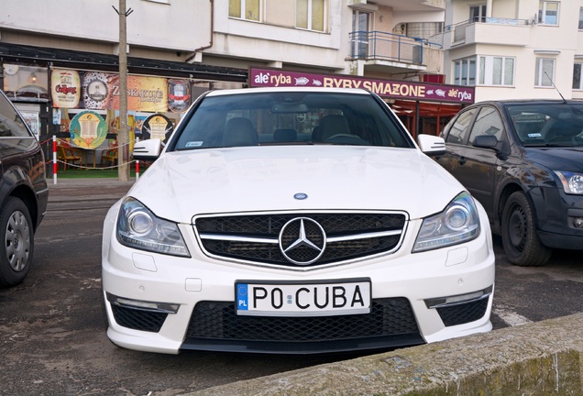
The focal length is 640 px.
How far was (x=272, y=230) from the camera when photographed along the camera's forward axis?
115 inches

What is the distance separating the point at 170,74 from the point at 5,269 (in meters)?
17.3

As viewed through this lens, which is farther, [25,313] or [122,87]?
[122,87]

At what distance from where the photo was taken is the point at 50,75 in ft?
61.4

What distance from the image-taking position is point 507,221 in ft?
19.4

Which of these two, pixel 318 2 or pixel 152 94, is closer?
pixel 152 94

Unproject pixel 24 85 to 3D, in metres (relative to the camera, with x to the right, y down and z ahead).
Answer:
(-7.60, -3.19, 18.31)

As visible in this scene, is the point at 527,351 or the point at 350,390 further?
the point at 527,351

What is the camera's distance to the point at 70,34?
18906mm

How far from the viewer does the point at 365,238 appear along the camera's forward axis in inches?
116

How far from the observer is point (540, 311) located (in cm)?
433

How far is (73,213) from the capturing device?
32.4ft

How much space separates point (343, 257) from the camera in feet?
9.59

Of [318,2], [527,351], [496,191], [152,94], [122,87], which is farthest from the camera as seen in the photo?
[318,2]

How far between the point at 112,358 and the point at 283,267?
3.79 feet

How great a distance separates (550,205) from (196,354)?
3282 millimetres

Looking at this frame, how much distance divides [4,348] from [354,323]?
1.98 meters

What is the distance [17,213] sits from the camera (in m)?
4.94

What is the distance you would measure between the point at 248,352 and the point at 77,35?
59.9 ft

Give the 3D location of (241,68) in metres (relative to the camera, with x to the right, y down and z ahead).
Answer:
(-1.82, -4.72, 23.42)

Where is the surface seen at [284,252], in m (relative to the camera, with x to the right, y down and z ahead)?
(-0.03, 0.24, 2.88)

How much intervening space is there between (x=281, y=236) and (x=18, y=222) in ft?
9.48

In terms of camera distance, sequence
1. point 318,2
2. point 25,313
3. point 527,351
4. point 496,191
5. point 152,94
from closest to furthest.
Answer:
point 527,351 → point 25,313 → point 496,191 → point 152,94 → point 318,2
